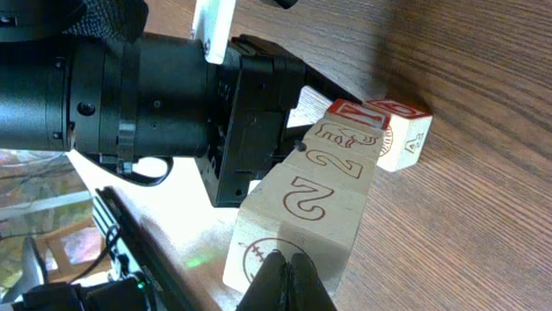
Depth to the point at 262,170, please. Answer in cm. -> Roughly 16.1 cm.
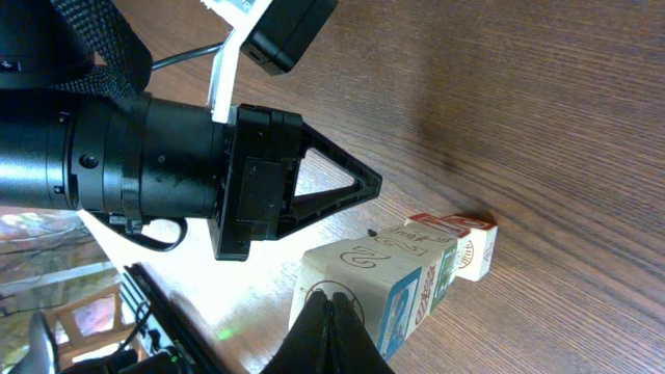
Depth to the point at 495,139, please. Answer in cm. -> Roughly 20.7 cm.
